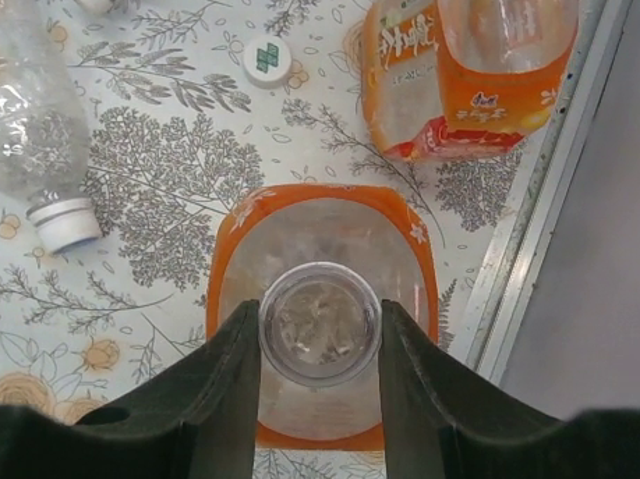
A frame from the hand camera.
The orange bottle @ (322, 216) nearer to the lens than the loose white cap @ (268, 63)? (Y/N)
Y
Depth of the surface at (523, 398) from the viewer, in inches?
~13.3 inches
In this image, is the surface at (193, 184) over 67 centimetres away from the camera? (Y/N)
N
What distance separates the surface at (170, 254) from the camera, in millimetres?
~329 millimetres
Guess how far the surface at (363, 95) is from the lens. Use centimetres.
~31.9 centimetres
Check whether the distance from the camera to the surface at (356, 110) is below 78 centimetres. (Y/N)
Y
